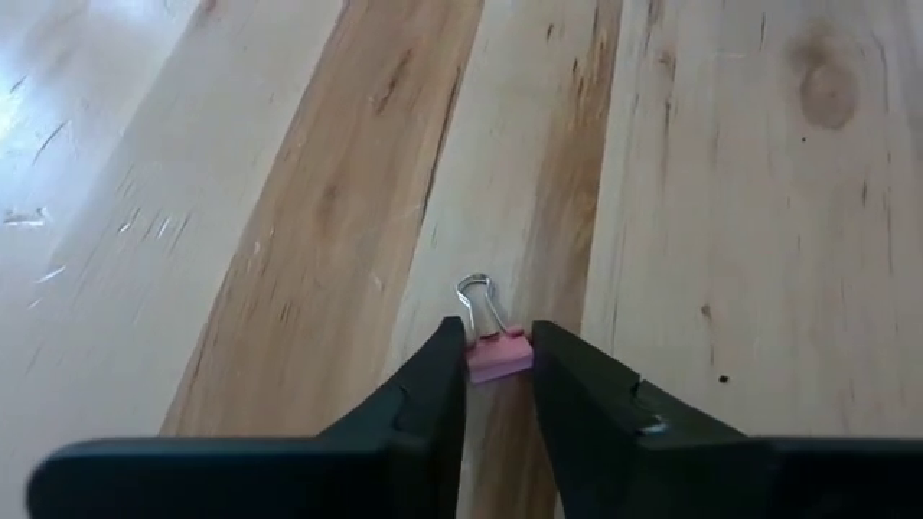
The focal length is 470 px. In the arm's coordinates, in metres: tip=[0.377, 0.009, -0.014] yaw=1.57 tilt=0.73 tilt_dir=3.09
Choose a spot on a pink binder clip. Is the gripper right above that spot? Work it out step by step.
Pink binder clip: pixel (498, 353)
Going straight down, the gripper lands at: (507, 345)
Offset right in the image ≈ -0.002 m
Offset up in the image ≈ -0.003 m
Image right, in the arm's axes = (cos(yaw), sin(yaw)) = (cos(1.57), sin(1.57)) = (0.001, 1.000)
Image up, in the arm's axes = (-sin(yaw), cos(yaw)) = (-1.000, 0.001)
Move = offset right * image right + offset up * image up = -0.002 * (0.001, 1.000) + (-0.003) * (-1.000, 0.001) = (0.003, -0.002) m
Goal = tip + move = (0.377, 0.009) + (0.003, -0.002) = (0.380, 0.007) m
Distance to move = sqrt(0.003^2 + (-0.002)^2) = 0.004 m
Lined up (within 0.02 m)? 0.004 < 0.02, so yes
